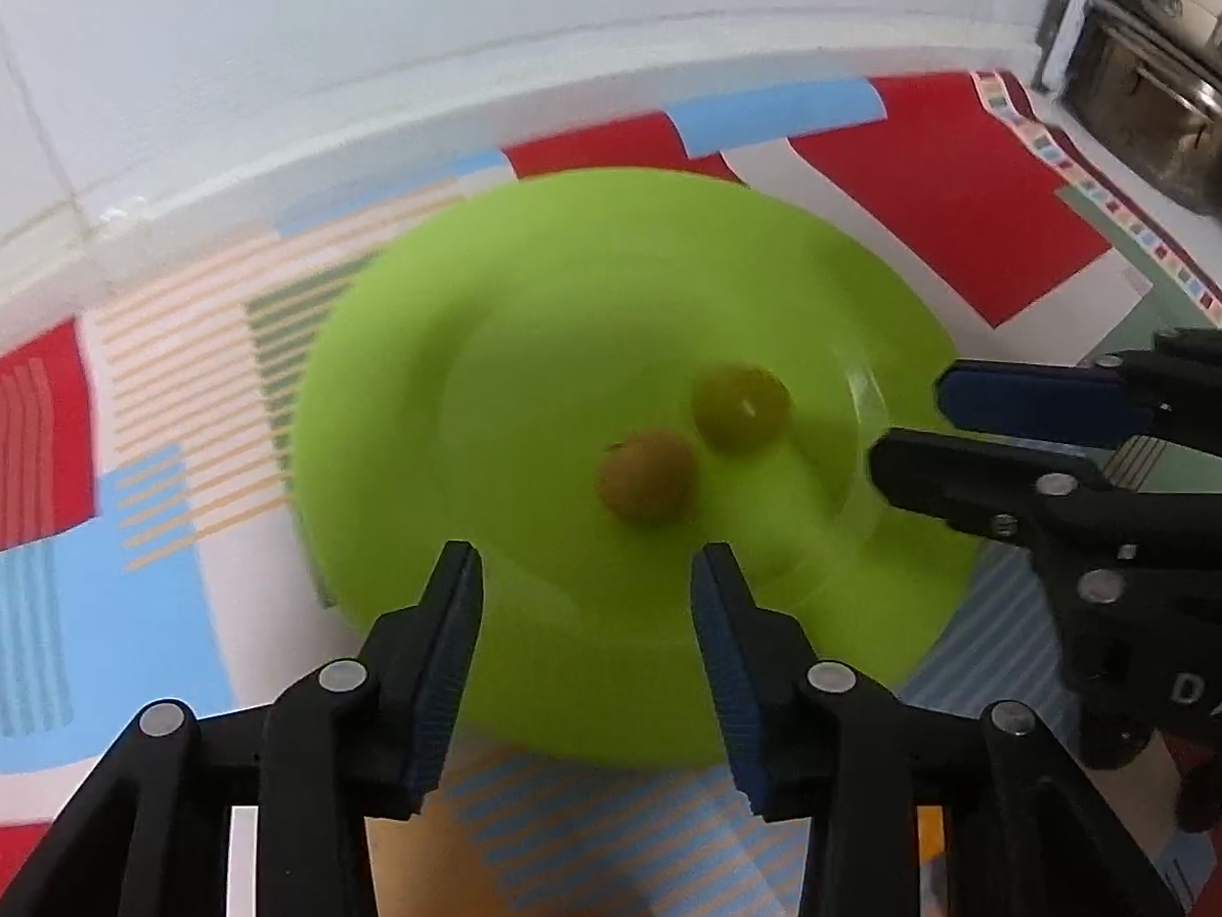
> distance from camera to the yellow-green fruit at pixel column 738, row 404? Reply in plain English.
Depth: 18.4 centimetres.
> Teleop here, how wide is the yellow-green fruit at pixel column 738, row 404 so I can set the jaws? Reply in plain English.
It measures about 3.1 centimetres.
